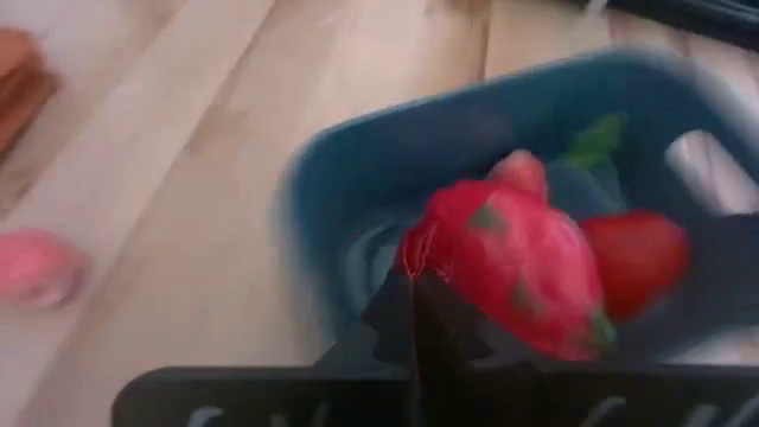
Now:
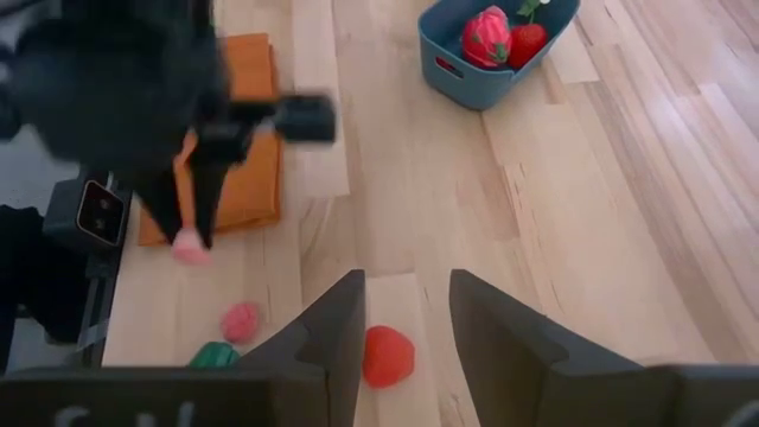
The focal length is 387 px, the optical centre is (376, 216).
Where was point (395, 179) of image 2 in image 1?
out of view
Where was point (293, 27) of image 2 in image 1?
[147, 69]
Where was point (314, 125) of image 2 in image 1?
moved
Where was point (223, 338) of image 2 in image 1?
out of view
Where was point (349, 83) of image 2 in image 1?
[161, 249]
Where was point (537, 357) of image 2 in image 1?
on the gripper
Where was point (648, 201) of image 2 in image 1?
out of view
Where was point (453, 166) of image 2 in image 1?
out of view
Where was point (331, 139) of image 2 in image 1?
moved
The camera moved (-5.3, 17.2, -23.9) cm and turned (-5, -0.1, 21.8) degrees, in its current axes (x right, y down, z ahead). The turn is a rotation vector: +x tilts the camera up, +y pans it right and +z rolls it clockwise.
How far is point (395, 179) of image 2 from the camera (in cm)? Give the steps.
Same point in image 1: out of view, so can't triangulate
Depth by eye: about 35.0 cm
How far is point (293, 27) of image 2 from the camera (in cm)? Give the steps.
Same point in image 1: (147, 69)
Lens distortion: small
With the camera's turn undone = (147, 69) rotated by (5, 0.1, -21.8) degrees = (96, 130)
Disparity in x = 96 - 293 = -197 px
Pixels from centre = 96 - 376 = -280 px
Depth = (focal length * move right - pixels from centre * move ahead) / disparity = (387 * (-5.3) - (-280) * (-23.9)) / (-197) = (-2051.1 - 6692) / (-197) = -8743.1 / (-197) = 44.4 cm
